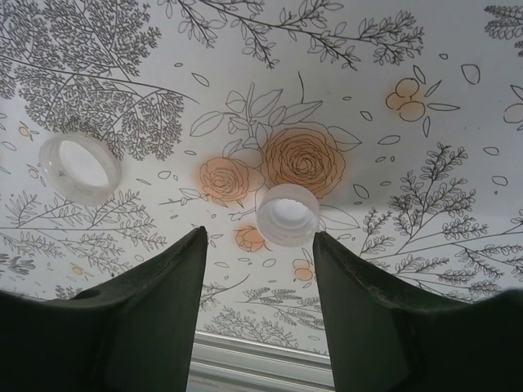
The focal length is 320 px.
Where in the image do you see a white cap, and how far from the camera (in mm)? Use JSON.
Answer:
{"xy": [288, 214], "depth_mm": 157}

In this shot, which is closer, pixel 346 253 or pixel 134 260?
pixel 346 253

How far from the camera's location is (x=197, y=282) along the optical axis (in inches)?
5.07

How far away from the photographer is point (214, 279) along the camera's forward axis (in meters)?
0.210

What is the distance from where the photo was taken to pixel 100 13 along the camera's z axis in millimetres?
134

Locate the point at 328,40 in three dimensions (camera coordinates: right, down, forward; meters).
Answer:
(0.025, -0.058, 0.121)

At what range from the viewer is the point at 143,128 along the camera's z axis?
0.160 m

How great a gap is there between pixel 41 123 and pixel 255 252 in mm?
137

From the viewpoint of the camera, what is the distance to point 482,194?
0.460ft

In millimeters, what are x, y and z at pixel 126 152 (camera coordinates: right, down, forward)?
(-73, -23, 170)

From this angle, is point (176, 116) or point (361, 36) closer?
point (361, 36)

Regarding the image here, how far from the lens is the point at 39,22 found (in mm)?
142

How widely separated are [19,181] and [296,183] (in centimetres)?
17.5

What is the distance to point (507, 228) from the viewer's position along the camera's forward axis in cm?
14.6

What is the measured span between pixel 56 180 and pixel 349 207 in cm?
15.7

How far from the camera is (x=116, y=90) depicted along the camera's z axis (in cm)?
15.2

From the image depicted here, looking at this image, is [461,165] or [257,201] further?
[257,201]
